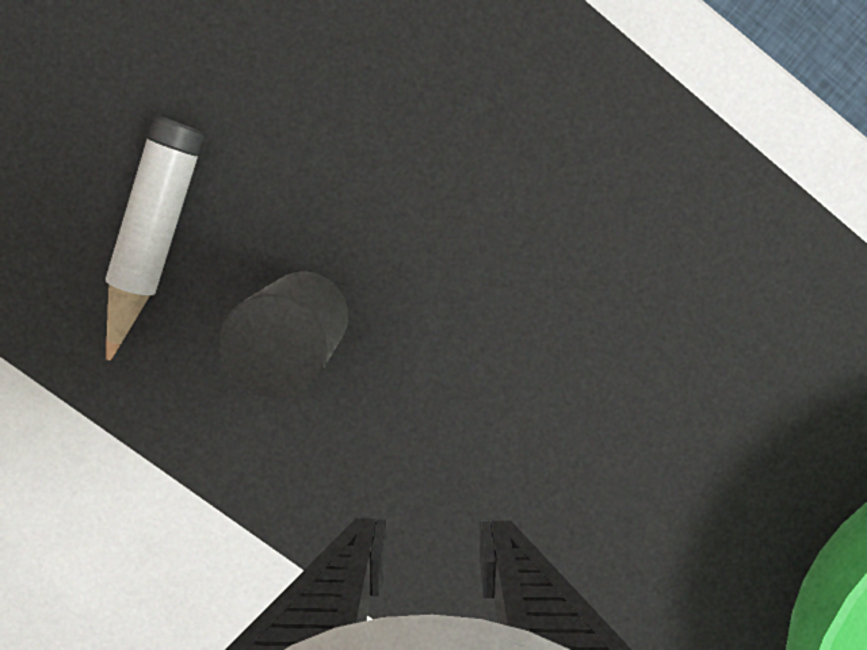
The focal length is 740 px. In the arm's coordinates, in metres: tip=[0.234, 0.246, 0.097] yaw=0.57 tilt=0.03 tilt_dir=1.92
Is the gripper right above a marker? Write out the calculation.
Marker: at (149, 222)
Spot straight below the gripper: (433, 393)
Offset right in the image ≈ -0.096 m
Offset up in the image ≈ 0.063 m
Image right, in the arm's axes = (cos(yaw), sin(yaw)) = (cos(0.57), sin(0.57)) = (0.842, 0.540)
Image up, in the arm's axes = (-sin(yaw), cos(yaw)) = (-0.540, 0.842)
Move = offset right × image right + offset up × image up = -0.096 × (0.842, 0.540) + 0.063 × (-0.540, 0.842) = (-0.115, 0.001) m
Goal = tip + move = (0.234, 0.246) + (-0.115, 0.001) = (0.119, 0.247) m
Distance to move = √((-0.115)² + 0.001²) = 0.115 m
Lined up (within 0.02 m)? 0.115 ≥ 0.02, so no
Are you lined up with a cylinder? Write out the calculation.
Cylinder: at (283, 335)
Spot straight below the gripper: (433, 393)
Offset right in the image ≈ -0.044 m
Offset up in the image ≈ 0.033 m
Image right, in the arm's axes = (cos(yaw), sin(yaw)) = (cos(0.57), sin(0.57)) = (0.842, 0.540)
Image up, in the arm's axes = (-sin(yaw), cos(yaw)) = (-0.540, 0.842)
Move = offset right × image right + offset up × image up = -0.044 × (0.842, 0.540) + 0.033 × (-0.540, 0.842) = (-0.055, 0.004) m
Goal = tip + move = (0.234, 0.246) + (-0.055, 0.004) = (0.179, 0.250) m
Distance to move = √((-0.055)² + 0.004²) = 0.055 m
Lined up (within 0.02 m)? 0.055 ≥ 0.02, so no
